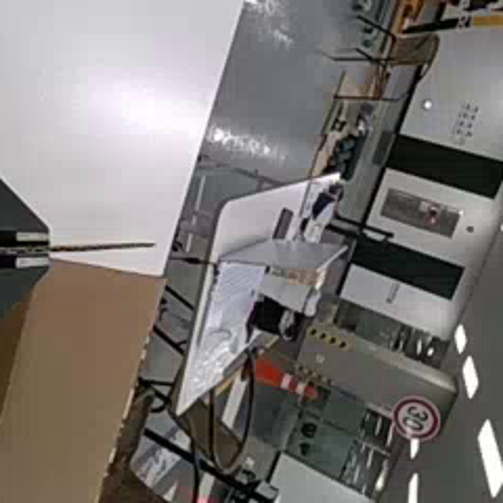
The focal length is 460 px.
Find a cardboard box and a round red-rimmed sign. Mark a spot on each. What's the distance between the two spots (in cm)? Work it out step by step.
Cardboard box: at (3, 403), depth: about 23.1 cm
Round red-rimmed sign: at (418, 413), depth: about 446.7 cm
Offset in the image plane: about 250.5 cm
Depth offset = 446.7 - 23.1 = 423.6 cm
Straight-line distance = sqrt(offset in the image plane^2 + depth offset^2) = sqrt(250.5^2 + 423.6^2) = 492.1 cm
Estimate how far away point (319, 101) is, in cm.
385.4
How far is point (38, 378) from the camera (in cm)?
24.2
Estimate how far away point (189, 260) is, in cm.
102.5
